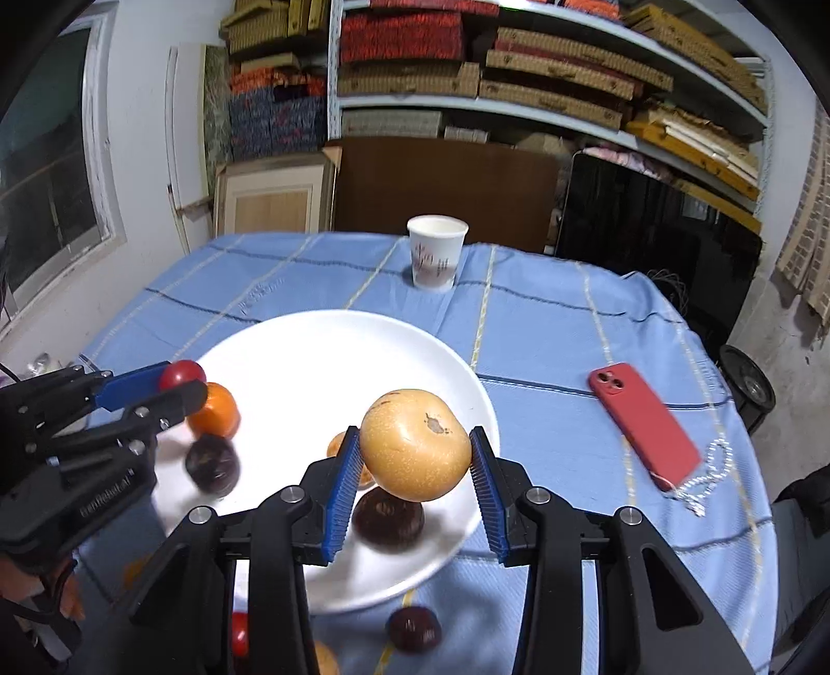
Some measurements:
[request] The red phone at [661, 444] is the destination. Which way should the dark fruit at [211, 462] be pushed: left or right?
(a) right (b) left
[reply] a
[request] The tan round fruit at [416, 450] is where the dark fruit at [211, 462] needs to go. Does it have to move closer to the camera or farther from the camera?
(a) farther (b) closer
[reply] b
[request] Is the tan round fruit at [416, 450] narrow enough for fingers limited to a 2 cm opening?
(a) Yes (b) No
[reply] b
